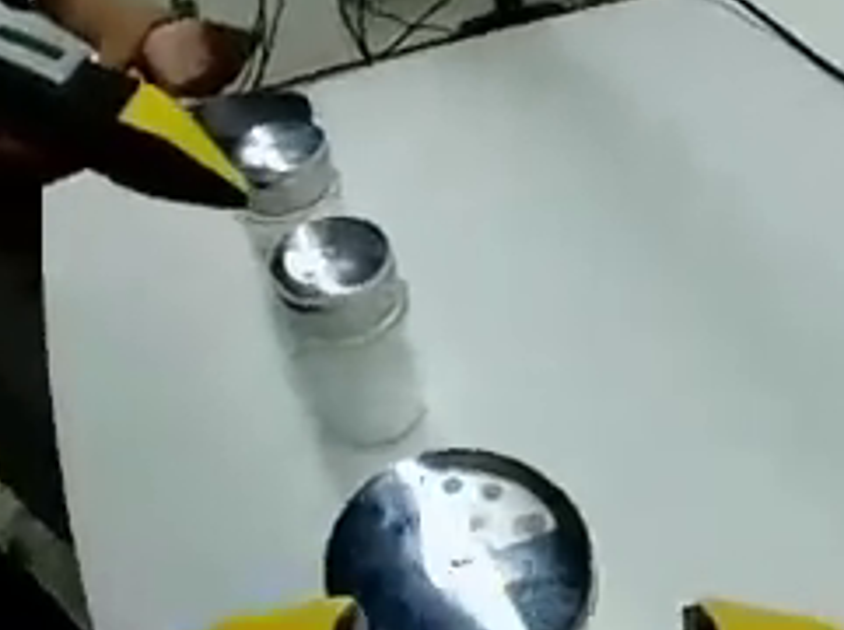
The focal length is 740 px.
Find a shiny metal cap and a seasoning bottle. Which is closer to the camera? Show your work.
Shiny metal cap: at (288, 166), depth ≈ 28.9 cm
Seasoning bottle: at (341, 295), depth ≈ 23.5 cm
Depths: 23.5 < 28.9
Answer: seasoning bottle
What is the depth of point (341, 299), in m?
0.235
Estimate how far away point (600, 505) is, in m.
0.272
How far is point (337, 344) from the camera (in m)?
0.246
